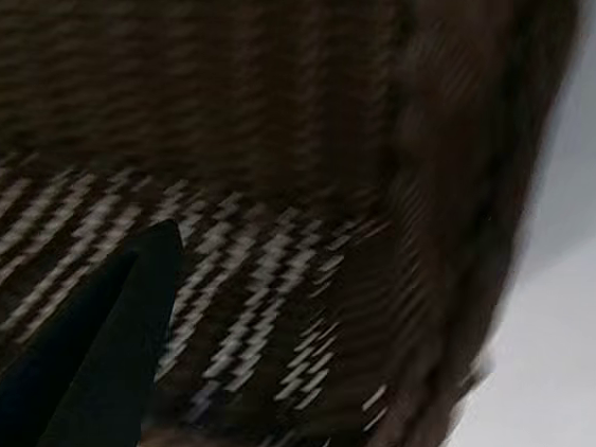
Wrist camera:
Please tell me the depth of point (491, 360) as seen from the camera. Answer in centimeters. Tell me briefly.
Looks like 30.1 cm.
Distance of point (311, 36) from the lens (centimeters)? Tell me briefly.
Depth: 21.7 cm.
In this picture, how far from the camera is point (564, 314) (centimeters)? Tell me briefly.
28.1 cm from the camera.
